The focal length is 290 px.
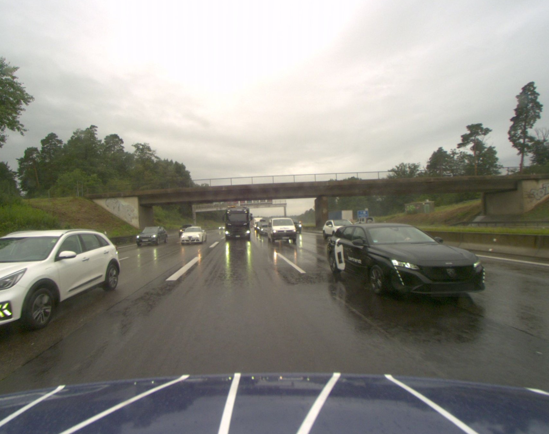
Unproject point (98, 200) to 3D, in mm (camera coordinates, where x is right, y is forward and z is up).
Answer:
(-22752, 35182, 2126)

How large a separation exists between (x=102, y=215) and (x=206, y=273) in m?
27.7

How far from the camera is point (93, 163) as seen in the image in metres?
66.3

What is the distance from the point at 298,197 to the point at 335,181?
5595 millimetres

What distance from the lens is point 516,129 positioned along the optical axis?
8072 cm

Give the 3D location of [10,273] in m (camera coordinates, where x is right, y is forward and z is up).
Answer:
(-4.26, 4.19, -0.90)

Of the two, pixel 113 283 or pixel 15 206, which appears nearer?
pixel 113 283

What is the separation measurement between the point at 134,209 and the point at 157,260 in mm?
25667

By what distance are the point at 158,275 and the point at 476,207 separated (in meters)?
55.3

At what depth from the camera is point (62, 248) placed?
16.7 feet

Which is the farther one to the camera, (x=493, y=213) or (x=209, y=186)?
(x=493, y=213)

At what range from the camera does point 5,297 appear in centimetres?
365

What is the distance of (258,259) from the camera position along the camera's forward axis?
1326 centimetres

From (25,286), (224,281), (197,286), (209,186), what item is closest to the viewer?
(25,286)

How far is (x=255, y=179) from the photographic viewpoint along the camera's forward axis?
122 ft

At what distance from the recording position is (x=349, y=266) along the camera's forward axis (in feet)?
23.4

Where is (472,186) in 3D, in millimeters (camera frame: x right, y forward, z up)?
(24791, 41386, 3818)

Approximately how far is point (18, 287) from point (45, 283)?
1.49ft

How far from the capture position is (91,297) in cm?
593

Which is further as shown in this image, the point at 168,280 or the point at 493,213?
the point at 493,213

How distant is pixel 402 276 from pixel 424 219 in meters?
63.1

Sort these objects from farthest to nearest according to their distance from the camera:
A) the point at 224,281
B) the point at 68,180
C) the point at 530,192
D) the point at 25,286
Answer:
the point at 68,180, the point at 530,192, the point at 224,281, the point at 25,286

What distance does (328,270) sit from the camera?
9.21 meters
